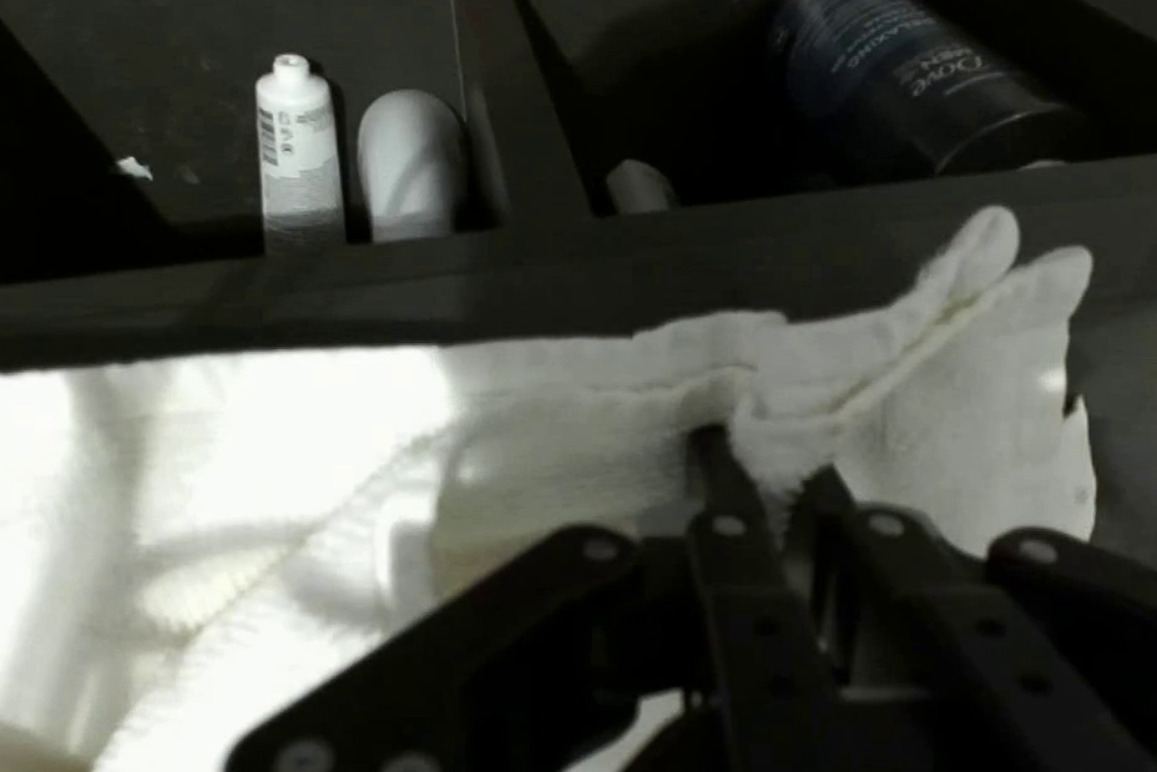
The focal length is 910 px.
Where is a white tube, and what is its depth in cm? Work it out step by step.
Location: (301, 172)
Opposite edges: (260, 156), (337, 151)
Apparent span = sqrt((337 - 260)^2 + (156 - 151)^2) = 77 px
True span: about 3.3 cm
Depth = focal length * true span / apparent span = 910 * 3.3 / 77 = 39.0 cm
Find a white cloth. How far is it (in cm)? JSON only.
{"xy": [119, 546], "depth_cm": 16.7}
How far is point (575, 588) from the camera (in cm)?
11.1
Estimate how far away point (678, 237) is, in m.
0.197
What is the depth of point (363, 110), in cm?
41.8
